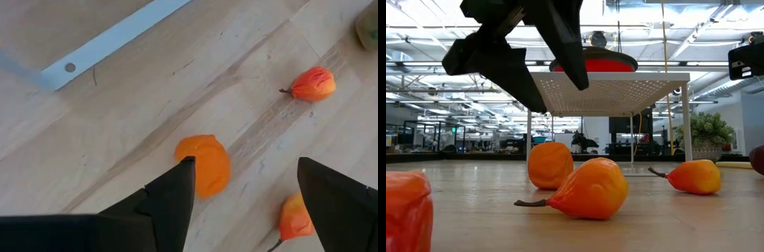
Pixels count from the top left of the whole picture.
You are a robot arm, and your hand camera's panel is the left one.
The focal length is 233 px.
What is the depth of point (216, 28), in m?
0.187
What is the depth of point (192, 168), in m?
0.097
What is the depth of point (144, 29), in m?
0.171
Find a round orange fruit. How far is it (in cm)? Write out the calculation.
Pixel: (203, 166)
Edge pixels: (189, 136), (222, 190)
Size in the image = √((222 - 189)² + (190 - 136)²) = 63 px
Actual size ≈ 4.0 cm
Depth = focal length · actual size / size in the image = 233 · 4.0 / 63 = 14.8 cm
